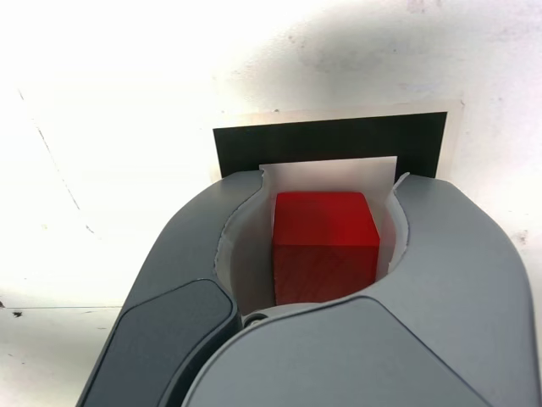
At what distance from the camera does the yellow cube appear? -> I can't see the yellow cube here.
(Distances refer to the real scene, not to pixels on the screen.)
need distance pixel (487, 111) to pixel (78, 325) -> roughly 10.4 inches
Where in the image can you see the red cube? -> (326, 245)
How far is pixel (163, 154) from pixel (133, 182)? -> My estimate is 0.9 inches.
